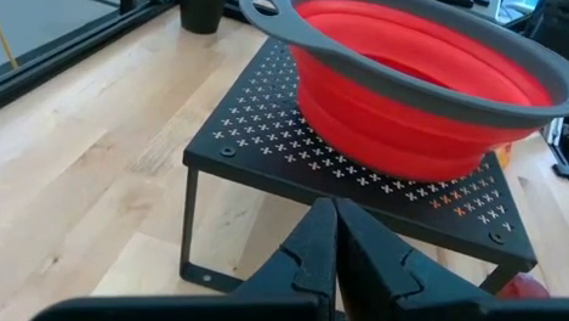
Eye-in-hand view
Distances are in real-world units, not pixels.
I want to know how far point <246, 45> is from point <178, 56>.
~5.4 inches
For point <322, 133> and point <178, 162>, which is farther from the camera?
point <178, 162>
the depth at point <246, 45>?
~27.0 inches
Which is at less depth: point <131, 240> or point <178, 56>?
point <131, 240>
Calculate the distance from point <322, 133> to point <214, 282>.
~6.2 inches
